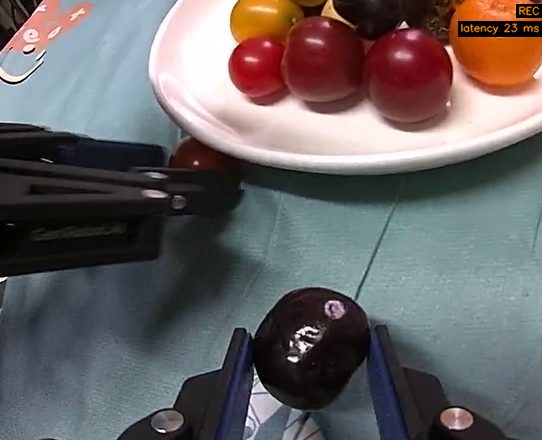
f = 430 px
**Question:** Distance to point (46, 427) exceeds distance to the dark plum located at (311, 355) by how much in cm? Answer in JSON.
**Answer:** {"value_cm": 5.3}

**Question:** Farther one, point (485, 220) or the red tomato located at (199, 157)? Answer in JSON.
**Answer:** {"value": "red tomato located at (199, 157)"}

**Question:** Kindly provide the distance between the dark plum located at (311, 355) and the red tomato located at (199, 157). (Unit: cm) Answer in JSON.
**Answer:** {"value_cm": 10.7}

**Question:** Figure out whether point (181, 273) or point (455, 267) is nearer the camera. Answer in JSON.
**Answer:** {"value": "point (455, 267)"}

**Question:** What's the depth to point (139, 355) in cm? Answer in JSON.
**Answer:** {"value_cm": 16.9}

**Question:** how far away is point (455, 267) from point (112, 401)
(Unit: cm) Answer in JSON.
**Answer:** {"value_cm": 14.9}

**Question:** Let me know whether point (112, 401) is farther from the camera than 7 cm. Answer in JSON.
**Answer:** {"value": true}

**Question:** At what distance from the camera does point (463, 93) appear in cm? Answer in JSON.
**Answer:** {"value_cm": 17.5}

